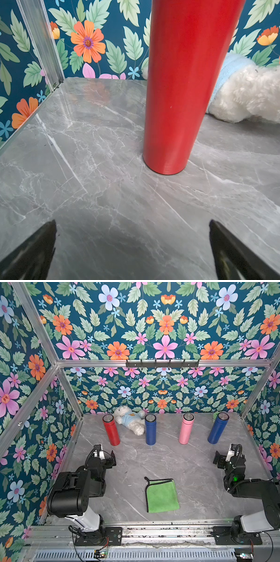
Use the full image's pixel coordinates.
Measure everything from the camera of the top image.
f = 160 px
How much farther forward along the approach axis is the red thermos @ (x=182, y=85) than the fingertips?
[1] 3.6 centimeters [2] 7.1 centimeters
2

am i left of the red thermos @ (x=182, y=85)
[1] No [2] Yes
2

